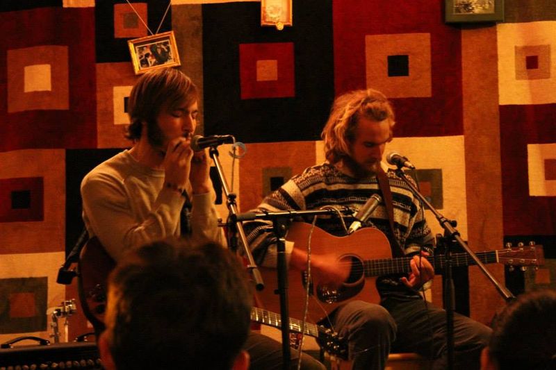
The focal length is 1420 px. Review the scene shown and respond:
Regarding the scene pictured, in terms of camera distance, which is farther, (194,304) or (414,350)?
(414,350)

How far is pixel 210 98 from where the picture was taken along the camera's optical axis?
7.61 metres

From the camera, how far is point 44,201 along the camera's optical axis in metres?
7.57

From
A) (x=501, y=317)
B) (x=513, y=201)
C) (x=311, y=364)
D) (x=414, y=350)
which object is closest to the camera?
(x=501, y=317)

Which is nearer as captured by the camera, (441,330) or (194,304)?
(194,304)

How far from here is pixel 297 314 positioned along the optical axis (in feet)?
21.2

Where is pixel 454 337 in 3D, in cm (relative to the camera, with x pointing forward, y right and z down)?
(625, 78, 67)

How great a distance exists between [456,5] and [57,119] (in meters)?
2.20

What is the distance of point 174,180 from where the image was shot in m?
4.98

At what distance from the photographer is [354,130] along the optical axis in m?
6.91

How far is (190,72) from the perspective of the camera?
760 cm

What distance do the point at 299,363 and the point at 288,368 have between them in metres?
0.46

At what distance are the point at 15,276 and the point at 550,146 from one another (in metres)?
2.91

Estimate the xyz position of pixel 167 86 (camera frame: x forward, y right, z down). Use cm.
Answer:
(544, -42, -38)

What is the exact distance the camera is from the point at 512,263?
6.57 metres

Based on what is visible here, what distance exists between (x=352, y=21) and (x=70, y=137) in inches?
63.9

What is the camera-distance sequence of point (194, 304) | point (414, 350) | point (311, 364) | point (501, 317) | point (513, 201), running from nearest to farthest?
point (194, 304) < point (501, 317) < point (311, 364) < point (414, 350) < point (513, 201)

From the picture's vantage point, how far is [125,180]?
5.27 metres

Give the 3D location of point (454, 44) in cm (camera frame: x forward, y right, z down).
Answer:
(752, 93, -74)

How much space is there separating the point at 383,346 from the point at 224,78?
2.30 metres

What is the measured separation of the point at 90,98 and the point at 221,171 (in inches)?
114

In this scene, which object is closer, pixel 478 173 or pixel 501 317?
pixel 501 317

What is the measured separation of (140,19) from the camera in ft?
24.9
